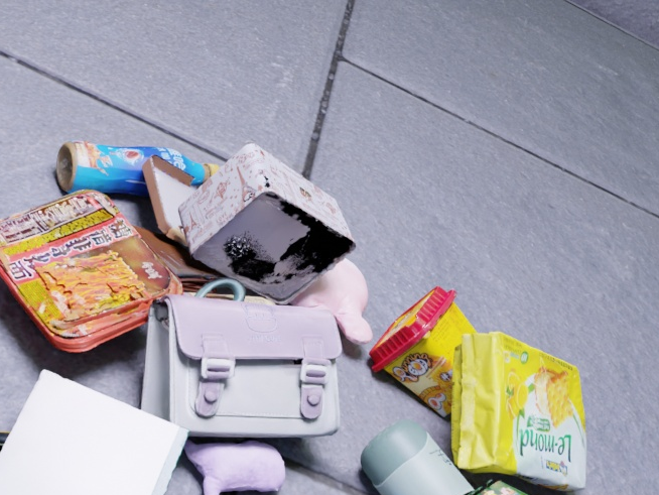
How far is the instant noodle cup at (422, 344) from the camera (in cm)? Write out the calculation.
Edges: (455, 291), (395, 380)
Real span ≈ 13.2 cm
Span in the image = √((455 - 395)² + (380 - 291)²) = 107 px
Focal length ≈ 920 px
Depth = focal length × real span / span in the image = 920 × 13.2 / 107 = 113.5 cm
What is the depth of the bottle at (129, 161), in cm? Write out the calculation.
Edges: (56, 161), (217, 170)
Real span ≈ 20.8 cm
Span in the image = √((217 - 56)² + (170 - 161)²) = 161 px
Depth = focal length × real span / span in the image = 920 × 20.8 / 161 = 118.9 cm
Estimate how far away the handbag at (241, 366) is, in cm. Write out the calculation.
Edges: (143, 369), (337, 369)
Real span ≈ 20.2 cm
Span in the image = 337 - 143 = 194 px
Depth = focal length × real span / span in the image = 920 × 20.2 / 194 = 95.8 cm
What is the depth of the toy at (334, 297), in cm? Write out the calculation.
Edges: (299, 295), (371, 341)
Real span ≈ 11.0 cm
Span in the image = √((371 - 299)² + (341 - 295)²) = 85 px
Depth = focal length × real span / span in the image = 920 × 11.0 / 85 = 119.1 cm
